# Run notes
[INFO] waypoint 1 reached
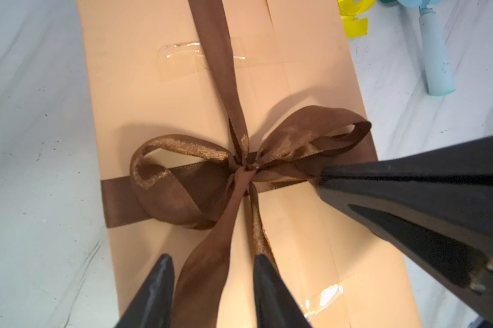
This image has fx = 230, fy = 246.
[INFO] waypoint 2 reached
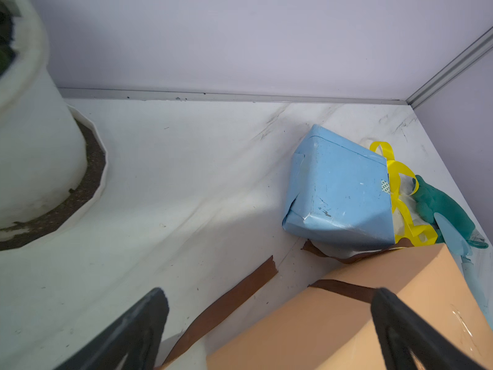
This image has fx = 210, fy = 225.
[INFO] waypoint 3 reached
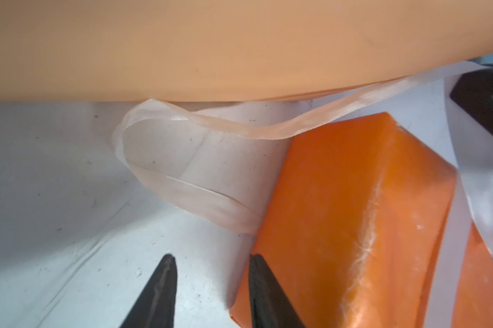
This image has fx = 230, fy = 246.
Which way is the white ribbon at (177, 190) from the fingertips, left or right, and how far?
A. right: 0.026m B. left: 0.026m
B
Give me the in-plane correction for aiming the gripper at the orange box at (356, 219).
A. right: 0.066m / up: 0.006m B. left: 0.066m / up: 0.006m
A
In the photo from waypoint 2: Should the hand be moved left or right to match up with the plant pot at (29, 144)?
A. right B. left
B
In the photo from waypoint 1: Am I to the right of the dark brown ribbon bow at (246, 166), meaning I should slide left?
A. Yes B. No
B
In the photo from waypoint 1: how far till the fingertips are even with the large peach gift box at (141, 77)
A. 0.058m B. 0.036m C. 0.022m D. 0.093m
A
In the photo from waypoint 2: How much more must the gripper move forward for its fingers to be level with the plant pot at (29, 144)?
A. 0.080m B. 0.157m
A
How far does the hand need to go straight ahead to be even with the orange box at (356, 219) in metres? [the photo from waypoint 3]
0.019m
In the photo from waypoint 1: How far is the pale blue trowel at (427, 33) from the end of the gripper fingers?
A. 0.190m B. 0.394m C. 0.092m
B
